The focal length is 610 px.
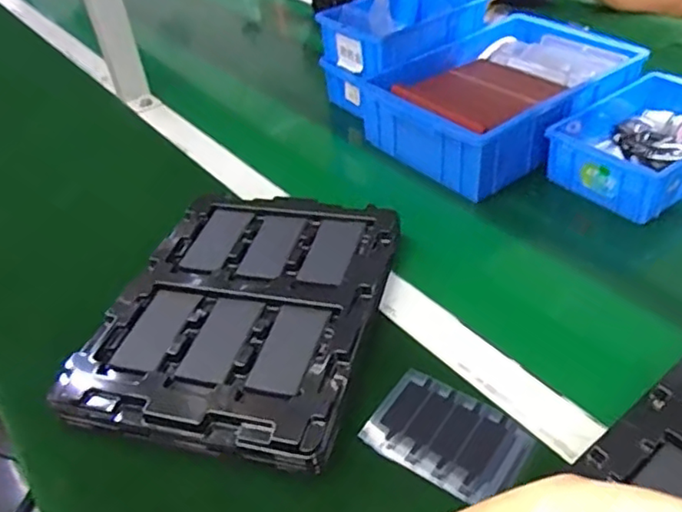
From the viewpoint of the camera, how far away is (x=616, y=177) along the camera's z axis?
610mm

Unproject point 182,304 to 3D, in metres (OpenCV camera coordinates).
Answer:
(-0.137, 0.042, 0.532)

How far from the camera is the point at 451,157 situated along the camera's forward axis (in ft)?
2.168

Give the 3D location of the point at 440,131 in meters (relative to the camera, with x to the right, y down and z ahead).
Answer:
(0.107, -0.134, 0.659)

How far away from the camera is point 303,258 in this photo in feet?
1.861

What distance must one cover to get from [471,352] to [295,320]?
14.7 cm

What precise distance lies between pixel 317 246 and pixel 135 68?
517mm

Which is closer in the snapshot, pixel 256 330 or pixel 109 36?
pixel 256 330

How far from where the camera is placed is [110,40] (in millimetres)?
839

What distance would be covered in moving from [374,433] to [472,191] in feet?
1.038

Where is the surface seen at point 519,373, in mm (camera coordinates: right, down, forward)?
(143, 94, 490)

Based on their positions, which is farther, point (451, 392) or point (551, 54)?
point (551, 54)

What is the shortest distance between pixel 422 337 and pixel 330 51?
1.492 ft

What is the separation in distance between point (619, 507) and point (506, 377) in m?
0.291

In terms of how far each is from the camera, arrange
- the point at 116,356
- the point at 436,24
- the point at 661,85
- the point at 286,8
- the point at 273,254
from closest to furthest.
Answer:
1. the point at 116,356
2. the point at 273,254
3. the point at 661,85
4. the point at 436,24
5. the point at 286,8

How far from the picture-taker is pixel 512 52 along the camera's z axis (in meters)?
0.783

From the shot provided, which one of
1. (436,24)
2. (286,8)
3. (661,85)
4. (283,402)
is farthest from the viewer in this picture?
(286,8)

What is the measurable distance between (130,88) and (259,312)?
58.5 centimetres

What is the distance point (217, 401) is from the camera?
452mm

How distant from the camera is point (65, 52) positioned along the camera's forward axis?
41.95 inches

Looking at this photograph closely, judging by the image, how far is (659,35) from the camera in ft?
3.169

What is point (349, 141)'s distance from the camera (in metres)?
0.874

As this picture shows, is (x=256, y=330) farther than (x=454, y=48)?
No
